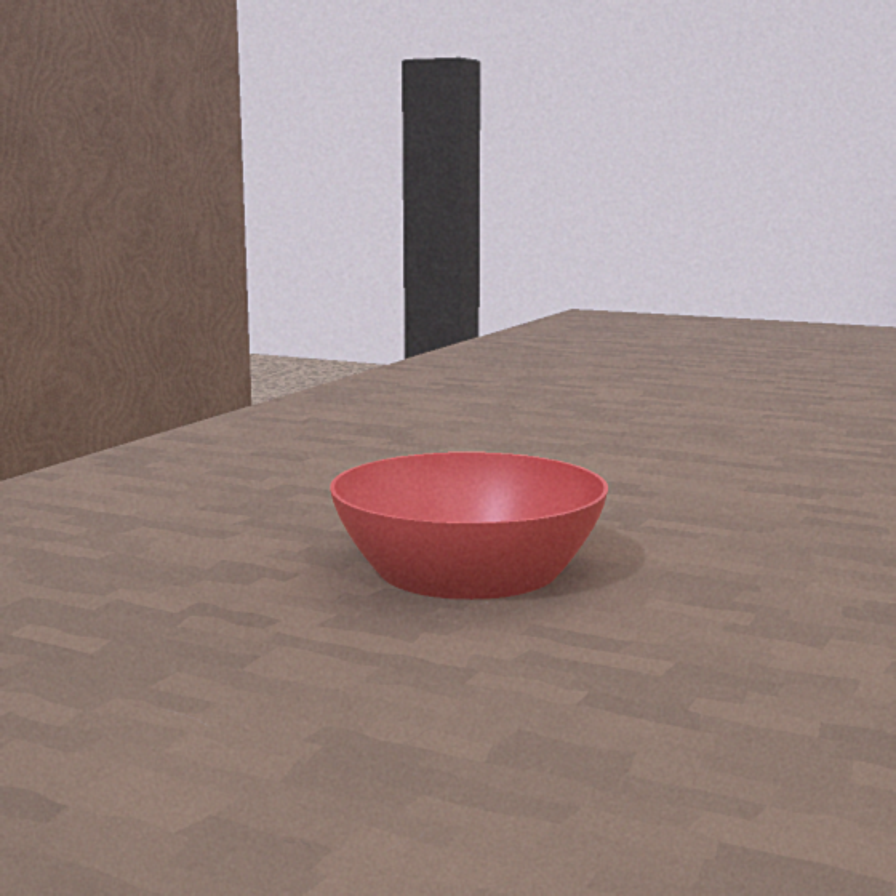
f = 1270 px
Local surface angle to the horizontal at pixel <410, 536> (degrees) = 71
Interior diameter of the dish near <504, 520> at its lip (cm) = 7.7
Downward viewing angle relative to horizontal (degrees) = 13
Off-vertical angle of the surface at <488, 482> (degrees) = 25
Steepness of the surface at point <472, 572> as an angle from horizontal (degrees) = 58
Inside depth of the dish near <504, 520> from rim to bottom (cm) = 2.1
